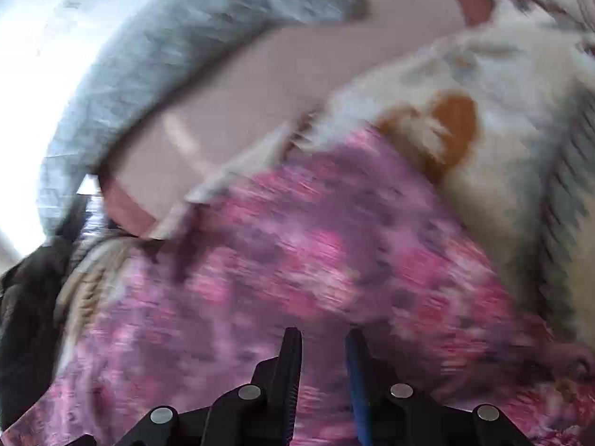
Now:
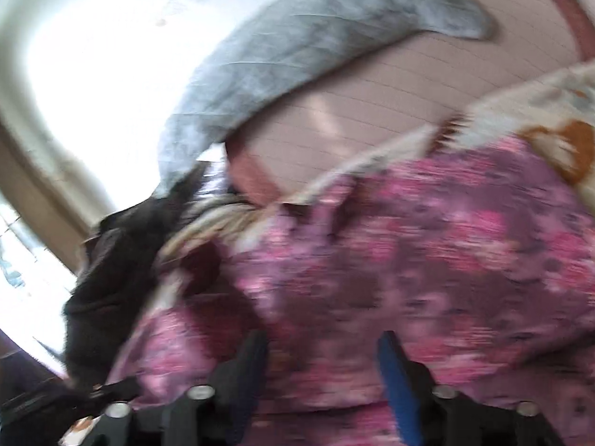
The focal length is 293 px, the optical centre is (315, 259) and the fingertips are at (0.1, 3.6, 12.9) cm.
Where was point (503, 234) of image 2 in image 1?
[342, 261]
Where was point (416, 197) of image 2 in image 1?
[254, 221]
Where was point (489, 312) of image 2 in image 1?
[322, 367]
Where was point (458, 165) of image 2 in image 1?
[297, 175]
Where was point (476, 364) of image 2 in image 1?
[303, 436]
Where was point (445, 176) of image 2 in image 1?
[283, 191]
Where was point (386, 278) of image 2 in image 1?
[221, 326]
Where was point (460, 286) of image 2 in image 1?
[291, 334]
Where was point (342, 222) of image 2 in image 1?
[187, 258]
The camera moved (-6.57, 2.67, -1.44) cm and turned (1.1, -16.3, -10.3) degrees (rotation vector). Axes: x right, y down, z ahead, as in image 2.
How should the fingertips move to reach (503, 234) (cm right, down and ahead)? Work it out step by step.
Same point in image 1: (342, 261)
Lens distortion: too large to triangulate
Depth ≈ 16.4 cm
Right of the camera ≈ 12.4 cm
Down from the camera ≈ -1.7 cm
From the fingertips = (right, down, depth) − fingertips = (12.4, -1.7, 16.4) − (0.1, 3.6, 12.9) = (12.3, -5.3, 3.5) cm
Would the fingertips close on that exact spot? no
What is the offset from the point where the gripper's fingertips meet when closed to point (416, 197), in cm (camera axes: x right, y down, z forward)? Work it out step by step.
Same point in image 1: (254, 221)
Lens distortion: too large to triangulate
Depth ≈ 24.0 cm
Right of the camera ≈ 8.8 cm
Down from the camera ≈ -5.4 cm
From the fingertips = (right, down, depth) − fingertips = (8.8, -5.4, 24.0) − (0.1, 3.6, 12.9) = (8.7, -9.0, 11.1) cm
Would the fingertips close on that exact spot? no
